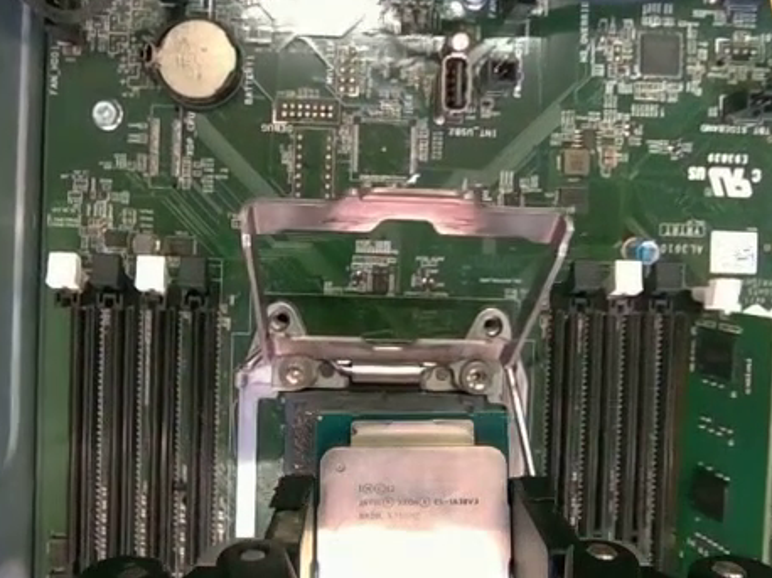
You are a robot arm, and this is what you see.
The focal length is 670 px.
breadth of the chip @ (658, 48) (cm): 1.2
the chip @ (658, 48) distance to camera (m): 0.180
